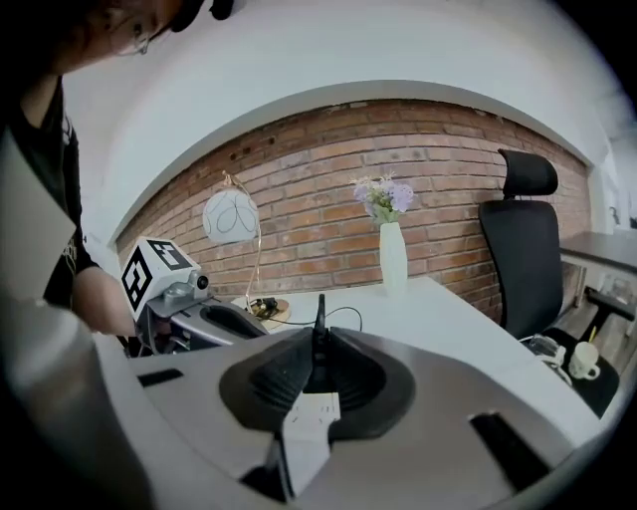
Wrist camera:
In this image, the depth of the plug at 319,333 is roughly 108 millimetres.
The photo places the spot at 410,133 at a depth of 428 millimetres.
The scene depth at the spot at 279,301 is 473 millimetres.
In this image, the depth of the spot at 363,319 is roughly 341 millimetres.
